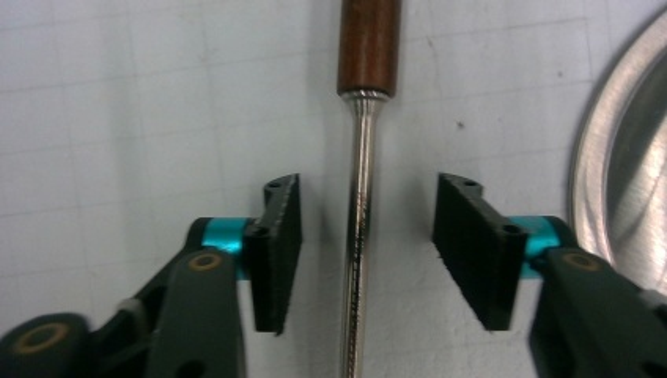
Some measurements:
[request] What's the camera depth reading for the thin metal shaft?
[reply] around 8.5 cm
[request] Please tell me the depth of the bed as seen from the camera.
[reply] not in the image
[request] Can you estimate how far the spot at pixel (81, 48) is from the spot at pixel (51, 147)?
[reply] around 3.2 cm
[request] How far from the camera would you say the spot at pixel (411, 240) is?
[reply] around 10.3 cm
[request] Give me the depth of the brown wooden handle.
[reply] around 9.2 cm
